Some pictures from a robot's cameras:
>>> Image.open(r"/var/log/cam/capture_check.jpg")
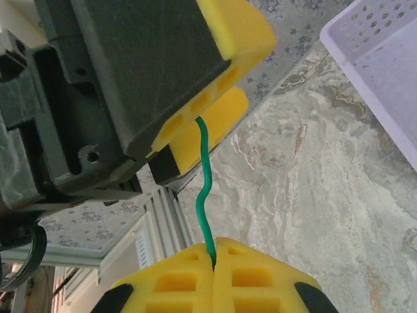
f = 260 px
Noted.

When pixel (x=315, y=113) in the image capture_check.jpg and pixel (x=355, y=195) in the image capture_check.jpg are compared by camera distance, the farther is pixel (x=315, y=113) in the image capture_check.jpg.
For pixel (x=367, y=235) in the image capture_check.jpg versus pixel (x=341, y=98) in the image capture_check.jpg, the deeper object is pixel (x=341, y=98) in the image capture_check.jpg.
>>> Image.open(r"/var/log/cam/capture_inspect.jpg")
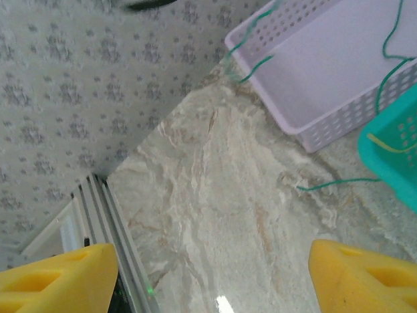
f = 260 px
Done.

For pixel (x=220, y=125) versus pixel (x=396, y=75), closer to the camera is pixel (x=396, y=75).
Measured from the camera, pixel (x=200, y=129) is 51.3cm away.
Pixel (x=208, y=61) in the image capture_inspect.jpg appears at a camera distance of 62.9cm.
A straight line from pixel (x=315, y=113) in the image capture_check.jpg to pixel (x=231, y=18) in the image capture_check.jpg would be 36.2cm long.
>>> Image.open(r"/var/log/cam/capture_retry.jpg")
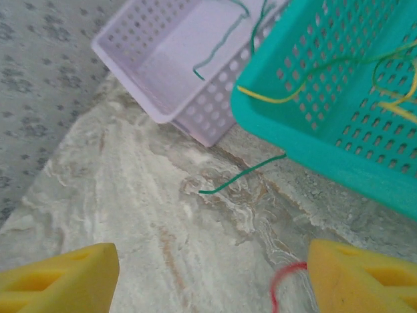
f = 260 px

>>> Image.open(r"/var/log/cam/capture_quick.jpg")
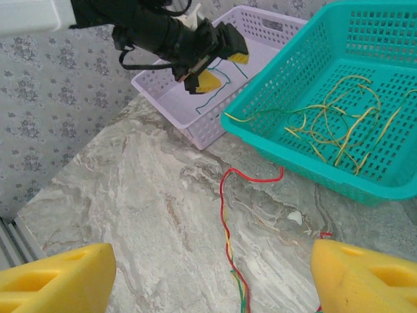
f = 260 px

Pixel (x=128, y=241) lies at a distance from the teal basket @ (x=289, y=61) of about 41.4cm.
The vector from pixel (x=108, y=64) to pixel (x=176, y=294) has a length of 58.7cm.
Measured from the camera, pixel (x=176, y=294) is 36.6cm away.
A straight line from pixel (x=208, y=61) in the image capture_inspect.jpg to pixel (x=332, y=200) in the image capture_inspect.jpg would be 44.2cm long.
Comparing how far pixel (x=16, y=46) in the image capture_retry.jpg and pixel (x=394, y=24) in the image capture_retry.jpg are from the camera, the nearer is pixel (x=394, y=24) in the image capture_retry.jpg.
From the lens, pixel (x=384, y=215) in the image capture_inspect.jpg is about 29.8cm away.
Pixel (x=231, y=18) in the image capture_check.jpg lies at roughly 7.1cm from the camera.
